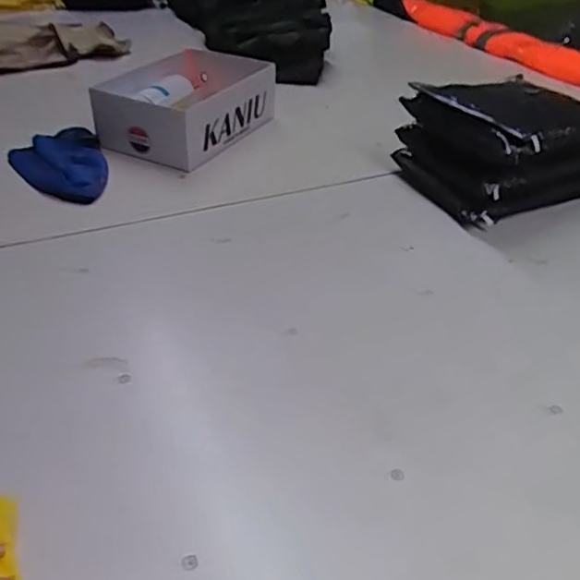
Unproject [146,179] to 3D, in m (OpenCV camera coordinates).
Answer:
(-0.266, -0.204, 1.101)

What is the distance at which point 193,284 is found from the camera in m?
0.872

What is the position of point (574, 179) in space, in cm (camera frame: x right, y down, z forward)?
(53.3, -20.7, 111.3)

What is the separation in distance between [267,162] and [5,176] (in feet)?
1.590

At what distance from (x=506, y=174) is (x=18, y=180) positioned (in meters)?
0.847

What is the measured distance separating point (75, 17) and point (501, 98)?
1.127m

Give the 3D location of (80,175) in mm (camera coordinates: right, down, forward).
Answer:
(-366, -200, 1041)

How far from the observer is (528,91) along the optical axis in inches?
43.77

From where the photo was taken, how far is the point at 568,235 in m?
1.039

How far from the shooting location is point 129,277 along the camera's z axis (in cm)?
85.5

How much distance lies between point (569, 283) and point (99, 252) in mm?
715

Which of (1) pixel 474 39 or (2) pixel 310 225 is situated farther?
(1) pixel 474 39

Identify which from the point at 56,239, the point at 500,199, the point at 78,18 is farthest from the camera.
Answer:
the point at 78,18

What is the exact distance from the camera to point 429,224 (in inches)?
40.86

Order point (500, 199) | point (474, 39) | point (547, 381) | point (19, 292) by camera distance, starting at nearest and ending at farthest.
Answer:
point (547, 381) < point (19, 292) < point (500, 199) < point (474, 39)

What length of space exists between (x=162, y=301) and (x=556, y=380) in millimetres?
528

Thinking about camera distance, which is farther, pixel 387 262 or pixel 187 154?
pixel 187 154

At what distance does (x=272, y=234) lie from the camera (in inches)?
38.99

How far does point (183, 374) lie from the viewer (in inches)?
29.78

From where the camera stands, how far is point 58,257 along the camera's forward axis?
34.55 inches

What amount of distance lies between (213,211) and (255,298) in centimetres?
24.2

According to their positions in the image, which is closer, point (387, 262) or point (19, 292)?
point (19, 292)

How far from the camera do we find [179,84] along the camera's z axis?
1252mm
